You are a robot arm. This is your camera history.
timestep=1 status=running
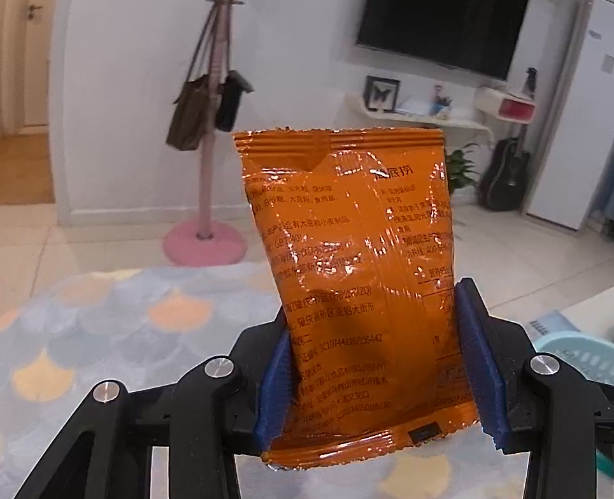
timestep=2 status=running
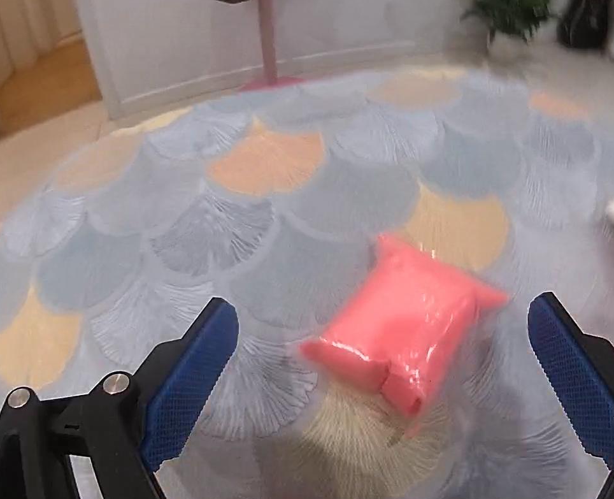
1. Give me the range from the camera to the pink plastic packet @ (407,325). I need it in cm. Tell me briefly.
That's 12 cm.
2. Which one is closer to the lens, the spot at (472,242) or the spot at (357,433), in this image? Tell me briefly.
That's the spot at (357,433).
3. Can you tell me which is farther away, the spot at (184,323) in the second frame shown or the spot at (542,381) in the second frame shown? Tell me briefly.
The farther one is the spot at (184,323) in the second frame shown.
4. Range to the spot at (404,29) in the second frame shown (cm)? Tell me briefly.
158 cm, roughly.
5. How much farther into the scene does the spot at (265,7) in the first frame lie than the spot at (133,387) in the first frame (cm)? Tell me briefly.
by 114 cm
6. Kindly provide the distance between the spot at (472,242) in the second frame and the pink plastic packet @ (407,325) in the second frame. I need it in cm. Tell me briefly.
My estimate is 6 cm.
